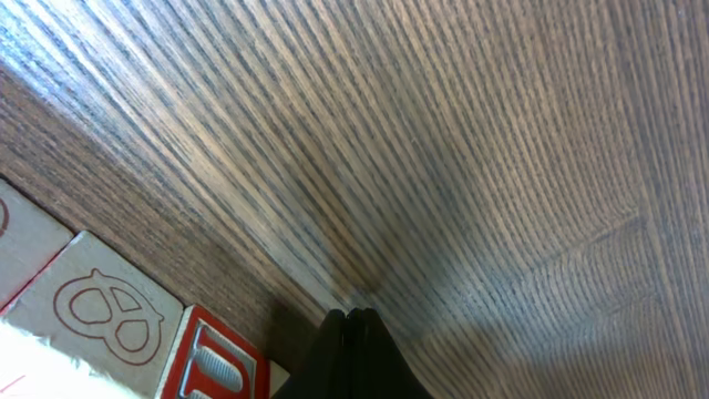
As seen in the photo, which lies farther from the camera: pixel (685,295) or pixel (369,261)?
It would be pixel (685,295).
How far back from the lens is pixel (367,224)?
Close to 9.3 cm.
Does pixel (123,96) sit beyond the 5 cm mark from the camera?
Yes.
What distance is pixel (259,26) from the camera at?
Its depth is about 7.0 cm.
